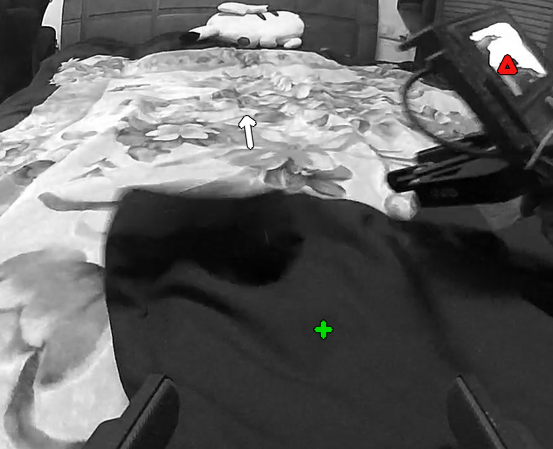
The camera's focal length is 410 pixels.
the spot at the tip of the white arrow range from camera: 74.0 cm.
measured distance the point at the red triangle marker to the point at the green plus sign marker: 19.0 cm.
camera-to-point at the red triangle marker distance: 19.2 cm.
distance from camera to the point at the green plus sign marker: 22.6 cm.
